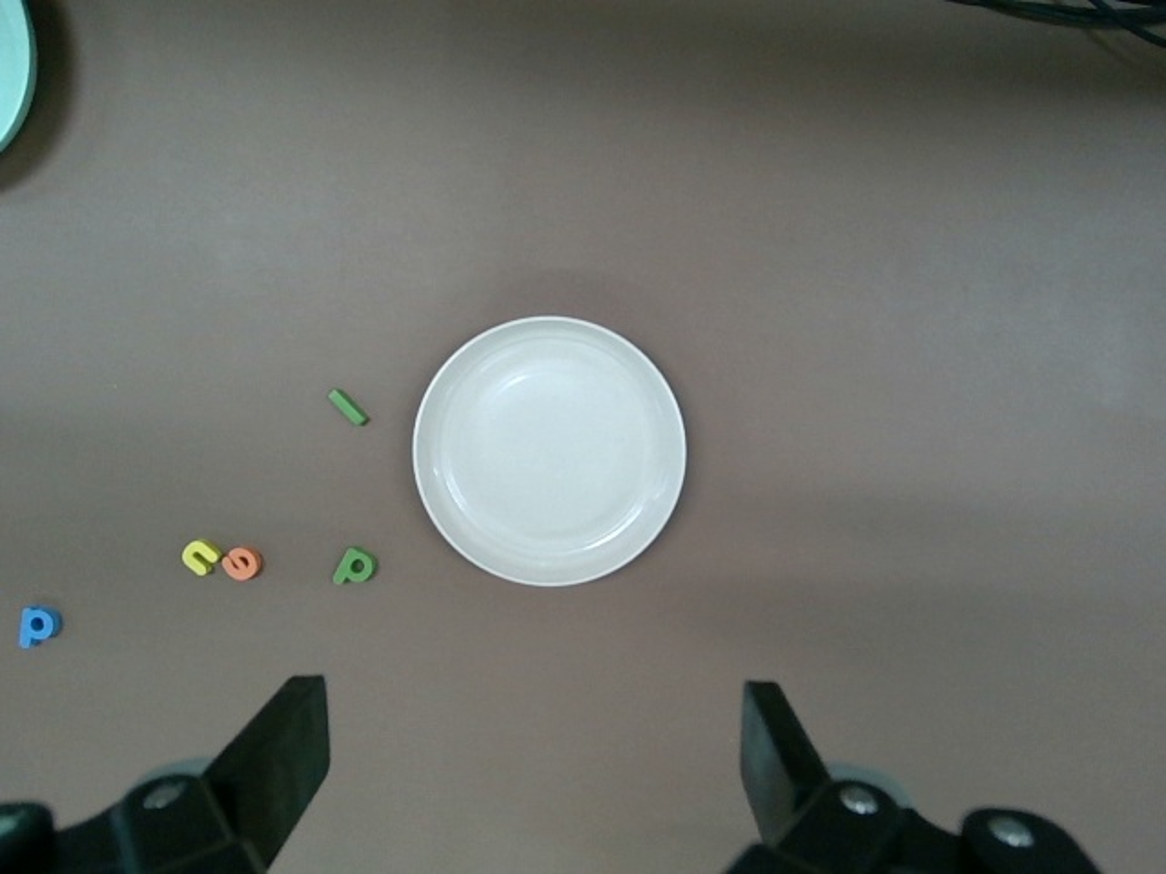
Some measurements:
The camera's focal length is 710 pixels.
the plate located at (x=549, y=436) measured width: 19.8 centimetres.
